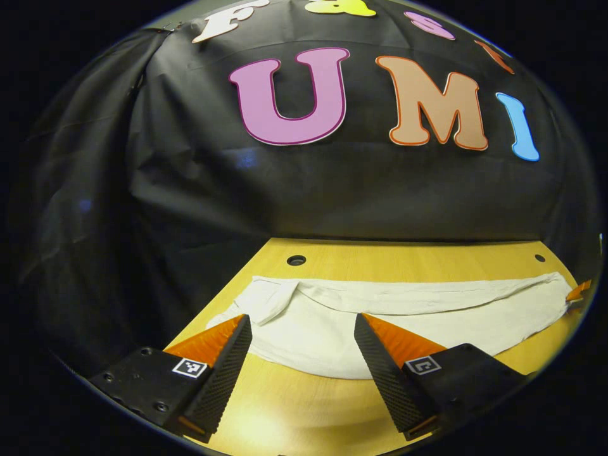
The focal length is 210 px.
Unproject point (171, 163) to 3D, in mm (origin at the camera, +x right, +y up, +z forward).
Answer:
(-417, 233, 511)

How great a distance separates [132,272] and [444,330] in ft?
2.99

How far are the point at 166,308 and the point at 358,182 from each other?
34.60 inches

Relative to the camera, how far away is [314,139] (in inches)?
17.86

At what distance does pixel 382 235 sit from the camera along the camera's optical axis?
55.8 centimetres

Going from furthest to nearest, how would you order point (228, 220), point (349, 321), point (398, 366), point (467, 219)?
point (228, 220), point (467, 219), point (349, 321), point (398, 366)

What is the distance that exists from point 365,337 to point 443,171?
1.661 feet

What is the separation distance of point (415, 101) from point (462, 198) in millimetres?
311

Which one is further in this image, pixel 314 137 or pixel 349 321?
pixel 314 137

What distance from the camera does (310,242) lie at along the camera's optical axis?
25.24 inches

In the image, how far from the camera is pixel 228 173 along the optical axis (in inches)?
21.61

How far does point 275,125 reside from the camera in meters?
0.45

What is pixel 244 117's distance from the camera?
450mm

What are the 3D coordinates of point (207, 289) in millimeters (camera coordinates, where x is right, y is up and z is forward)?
(-387, -280, 714)

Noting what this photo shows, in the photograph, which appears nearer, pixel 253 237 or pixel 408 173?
pixel 408 173

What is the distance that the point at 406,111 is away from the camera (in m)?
0.36

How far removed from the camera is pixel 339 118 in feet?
1.34

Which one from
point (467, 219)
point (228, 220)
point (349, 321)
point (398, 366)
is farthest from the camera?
point (228, 220)

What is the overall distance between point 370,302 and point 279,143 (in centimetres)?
46.9

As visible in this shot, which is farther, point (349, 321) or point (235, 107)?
point (235, 107)

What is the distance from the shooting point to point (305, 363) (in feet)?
0.76

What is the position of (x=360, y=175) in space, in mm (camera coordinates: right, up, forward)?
(141, 152, 482)

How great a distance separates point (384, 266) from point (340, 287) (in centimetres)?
14.1
